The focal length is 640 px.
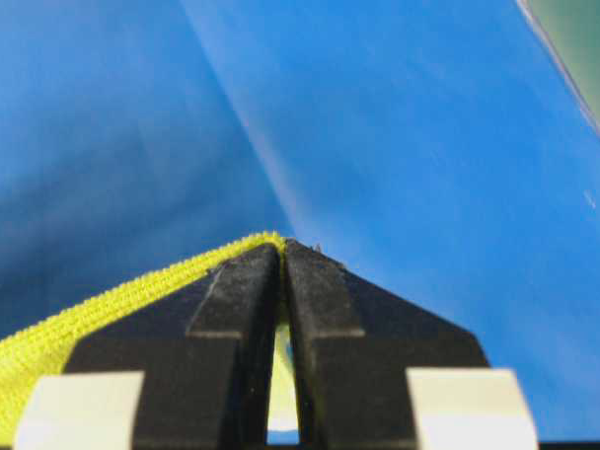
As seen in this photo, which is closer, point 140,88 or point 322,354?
point 322,354

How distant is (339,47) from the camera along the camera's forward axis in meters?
0.315

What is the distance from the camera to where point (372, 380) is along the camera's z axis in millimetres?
77

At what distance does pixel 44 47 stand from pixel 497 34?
222 millimetres

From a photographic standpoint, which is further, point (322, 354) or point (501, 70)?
point (501, 70)

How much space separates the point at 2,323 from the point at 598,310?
0.267 metres

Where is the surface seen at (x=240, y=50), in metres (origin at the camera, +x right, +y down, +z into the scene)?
(-0.028, -0.083, 0.305)

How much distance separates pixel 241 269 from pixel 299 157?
177mm

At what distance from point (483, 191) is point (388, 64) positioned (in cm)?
7.8

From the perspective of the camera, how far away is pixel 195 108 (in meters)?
0.295

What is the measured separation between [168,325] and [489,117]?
0.265 m

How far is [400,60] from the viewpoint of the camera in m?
0.319

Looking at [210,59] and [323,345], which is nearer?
[323,345]

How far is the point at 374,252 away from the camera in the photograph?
0.966ft

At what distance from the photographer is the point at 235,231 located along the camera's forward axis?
286mm

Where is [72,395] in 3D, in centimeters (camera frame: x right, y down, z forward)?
(-2.7, 2.0, 7.5)

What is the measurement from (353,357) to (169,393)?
0.023 m

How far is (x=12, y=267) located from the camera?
10.41 inches

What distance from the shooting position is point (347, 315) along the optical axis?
0.097 metres

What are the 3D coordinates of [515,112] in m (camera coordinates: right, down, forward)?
(0.108, -0.057, 0.324)

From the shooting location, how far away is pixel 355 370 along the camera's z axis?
7.8cm
